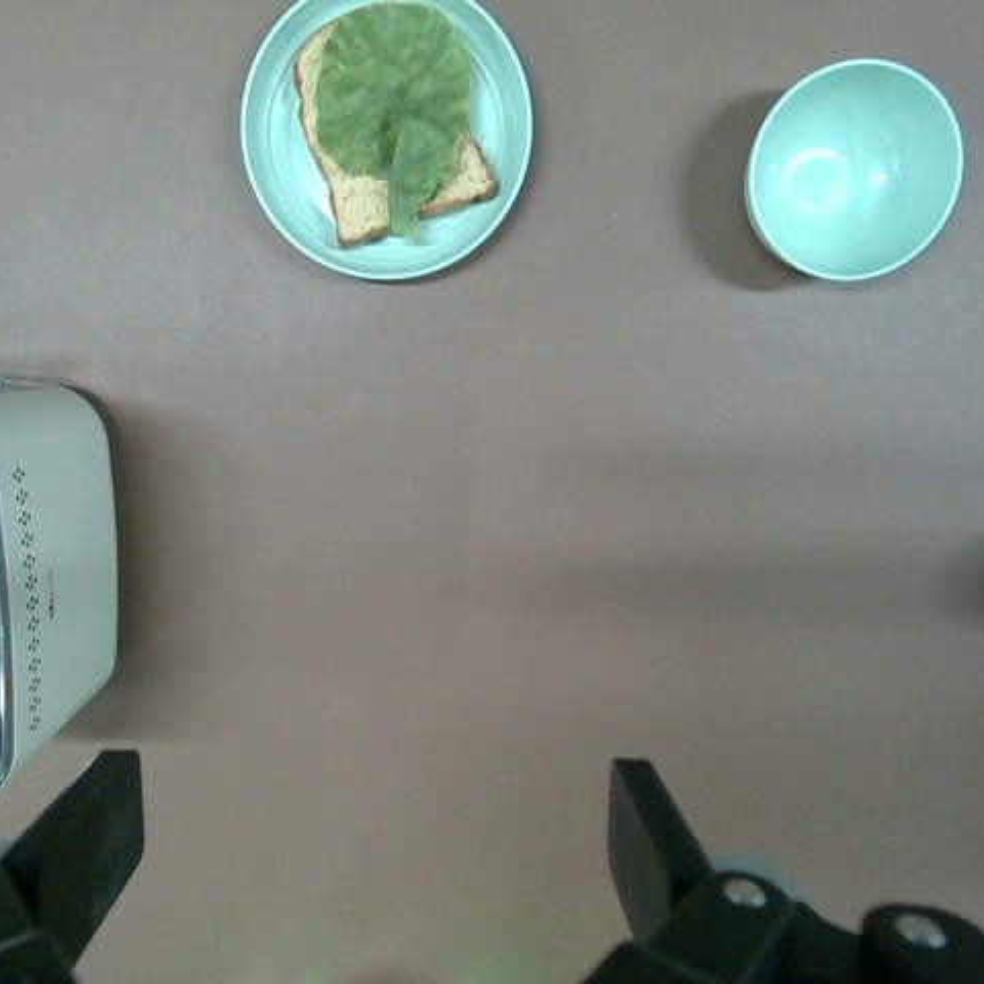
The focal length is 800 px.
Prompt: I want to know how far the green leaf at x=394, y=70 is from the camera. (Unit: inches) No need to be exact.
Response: The green leaf at x=394, y=70 sits about 21 in away.

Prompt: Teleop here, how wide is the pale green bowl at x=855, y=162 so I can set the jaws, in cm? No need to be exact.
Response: That'd be about 13 cm.

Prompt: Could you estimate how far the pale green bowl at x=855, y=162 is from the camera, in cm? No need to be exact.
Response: Maybe 54 cm.

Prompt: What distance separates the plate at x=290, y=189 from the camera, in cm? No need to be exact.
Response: Approximately 56 cm.

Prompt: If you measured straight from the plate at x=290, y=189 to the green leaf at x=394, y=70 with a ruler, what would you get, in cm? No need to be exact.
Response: Around 11 cm, point to point.

